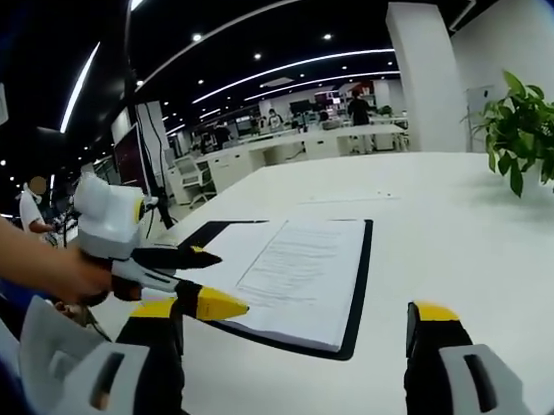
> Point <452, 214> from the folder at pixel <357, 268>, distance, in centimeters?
28.4
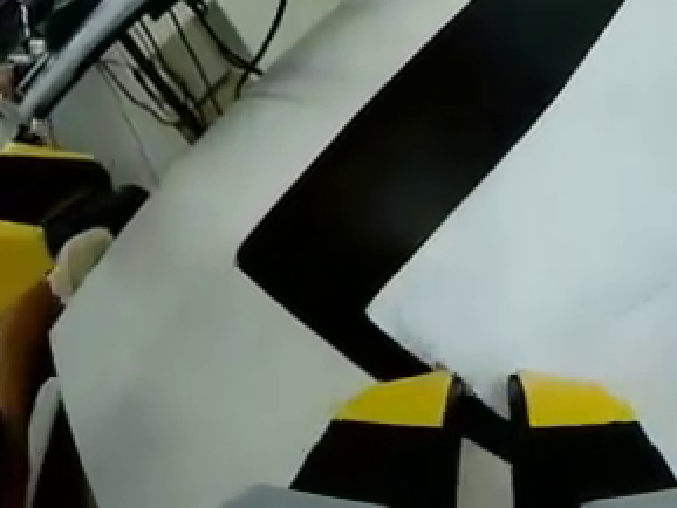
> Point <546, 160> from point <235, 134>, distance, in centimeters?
23.5
